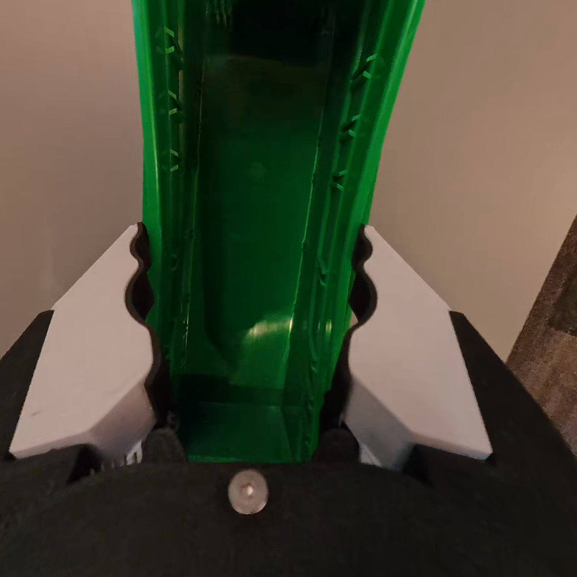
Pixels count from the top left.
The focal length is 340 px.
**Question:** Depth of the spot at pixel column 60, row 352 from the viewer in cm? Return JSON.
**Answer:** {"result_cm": 7.2}

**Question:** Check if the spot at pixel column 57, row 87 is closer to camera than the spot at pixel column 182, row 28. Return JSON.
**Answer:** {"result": false}

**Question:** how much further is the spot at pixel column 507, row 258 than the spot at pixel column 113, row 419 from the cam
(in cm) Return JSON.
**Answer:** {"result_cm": 24.5}

